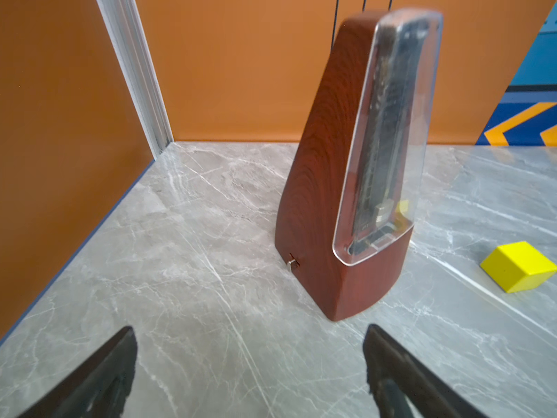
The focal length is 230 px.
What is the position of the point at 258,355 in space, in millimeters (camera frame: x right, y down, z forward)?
(-17, 111, 192)

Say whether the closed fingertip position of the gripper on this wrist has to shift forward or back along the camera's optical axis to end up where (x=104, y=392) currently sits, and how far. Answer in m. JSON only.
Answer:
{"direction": "back", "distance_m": 0.027}

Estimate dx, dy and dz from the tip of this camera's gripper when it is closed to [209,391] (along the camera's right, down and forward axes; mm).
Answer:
(-41, 79, 77)

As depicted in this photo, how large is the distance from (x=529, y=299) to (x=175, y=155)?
0.481 metres

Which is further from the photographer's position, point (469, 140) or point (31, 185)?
point (469, 140)

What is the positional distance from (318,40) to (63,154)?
1.308 ft

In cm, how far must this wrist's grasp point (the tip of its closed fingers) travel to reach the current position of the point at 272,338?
11.9

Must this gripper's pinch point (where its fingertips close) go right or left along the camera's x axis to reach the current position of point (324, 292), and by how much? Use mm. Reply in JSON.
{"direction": "right", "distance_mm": 49}

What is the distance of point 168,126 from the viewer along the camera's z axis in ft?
1.570

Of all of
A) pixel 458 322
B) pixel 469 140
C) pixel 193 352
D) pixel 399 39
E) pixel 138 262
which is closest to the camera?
pixel 399 39

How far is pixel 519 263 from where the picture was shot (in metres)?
0.229

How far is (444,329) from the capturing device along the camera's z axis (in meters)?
0.214

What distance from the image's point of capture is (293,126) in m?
0.472

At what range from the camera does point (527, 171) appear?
38.1 centimetres

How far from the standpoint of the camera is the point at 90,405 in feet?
0.204

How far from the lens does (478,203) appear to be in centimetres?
33.0

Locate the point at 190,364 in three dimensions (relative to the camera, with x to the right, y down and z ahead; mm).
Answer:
(-72, 117, 184)

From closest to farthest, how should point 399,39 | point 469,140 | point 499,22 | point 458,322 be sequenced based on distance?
point 399,39, point 458,322, point 499,22, point 469,140

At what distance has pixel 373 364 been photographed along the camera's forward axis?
0.097m

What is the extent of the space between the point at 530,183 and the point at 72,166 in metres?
0.613

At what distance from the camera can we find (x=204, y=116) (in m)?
0.465

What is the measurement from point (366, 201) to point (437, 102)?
1.234 ft

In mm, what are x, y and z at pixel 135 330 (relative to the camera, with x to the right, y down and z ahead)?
(-130, 103, 200)

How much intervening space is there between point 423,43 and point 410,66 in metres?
0.010

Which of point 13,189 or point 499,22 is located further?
point 499,22

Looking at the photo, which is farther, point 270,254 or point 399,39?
point 270,254

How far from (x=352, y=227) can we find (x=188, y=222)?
20.9 centimetres
